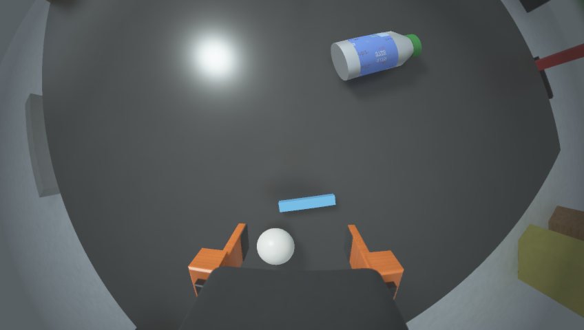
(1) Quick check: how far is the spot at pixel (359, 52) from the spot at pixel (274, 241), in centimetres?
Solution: 21.9 centimeters.
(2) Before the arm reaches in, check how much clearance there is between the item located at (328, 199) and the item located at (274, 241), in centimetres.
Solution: 1.9 centimeters.
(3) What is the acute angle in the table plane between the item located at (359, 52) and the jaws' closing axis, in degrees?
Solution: 21°.
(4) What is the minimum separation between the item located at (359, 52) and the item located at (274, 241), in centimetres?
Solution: 18.4 centimeters.
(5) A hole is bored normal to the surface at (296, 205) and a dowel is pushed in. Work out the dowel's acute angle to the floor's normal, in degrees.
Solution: 0°.
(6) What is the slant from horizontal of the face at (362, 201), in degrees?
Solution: 0°.
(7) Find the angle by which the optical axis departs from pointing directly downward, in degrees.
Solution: 3°.
